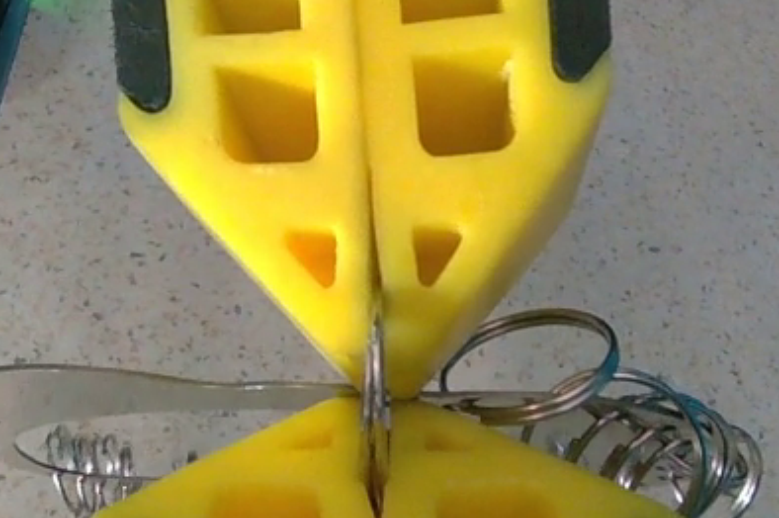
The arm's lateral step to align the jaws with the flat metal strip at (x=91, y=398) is 97 mm to the left.
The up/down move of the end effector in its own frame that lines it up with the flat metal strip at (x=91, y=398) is 119 mm down.
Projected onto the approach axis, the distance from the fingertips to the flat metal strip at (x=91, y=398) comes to 131 mm.
